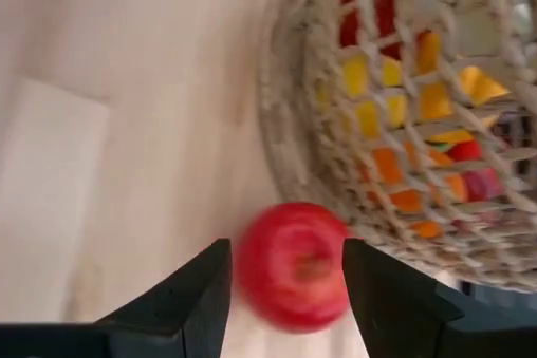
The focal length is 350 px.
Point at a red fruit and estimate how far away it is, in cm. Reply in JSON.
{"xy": [289, 278], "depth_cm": 19.3}
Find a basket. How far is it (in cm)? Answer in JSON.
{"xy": [526, 249], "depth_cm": 18.4}
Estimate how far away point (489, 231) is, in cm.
18.5
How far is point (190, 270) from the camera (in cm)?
8.0
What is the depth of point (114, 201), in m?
0.196
